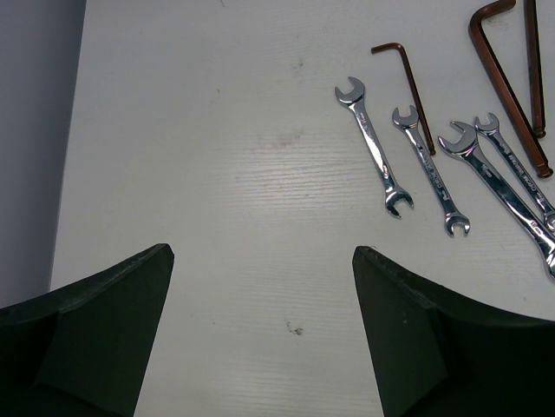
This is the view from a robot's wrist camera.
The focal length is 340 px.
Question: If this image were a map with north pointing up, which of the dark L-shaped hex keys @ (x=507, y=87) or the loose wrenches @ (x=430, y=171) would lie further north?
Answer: the dark L-shaped hex keys

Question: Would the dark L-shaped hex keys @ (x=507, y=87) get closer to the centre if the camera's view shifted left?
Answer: no

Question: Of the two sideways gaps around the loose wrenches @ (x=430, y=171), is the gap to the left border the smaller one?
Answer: no

